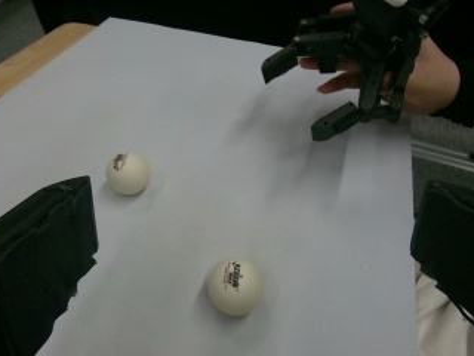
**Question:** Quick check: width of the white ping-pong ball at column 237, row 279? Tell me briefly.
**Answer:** Roughly 38 mm.

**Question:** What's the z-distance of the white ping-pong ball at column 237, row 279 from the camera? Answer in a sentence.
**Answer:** I'd say 214 mm.

